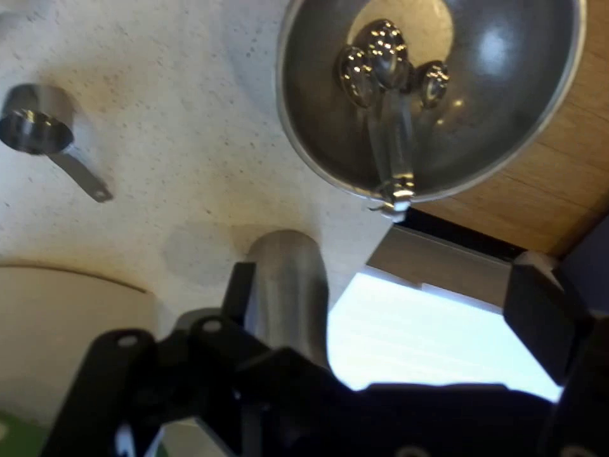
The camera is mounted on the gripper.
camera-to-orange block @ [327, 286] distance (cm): Not in the image.
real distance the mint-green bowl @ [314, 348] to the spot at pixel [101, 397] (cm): No mint-green bowl in this image.
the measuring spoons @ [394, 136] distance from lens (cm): 34.3
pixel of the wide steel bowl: [495, 114]
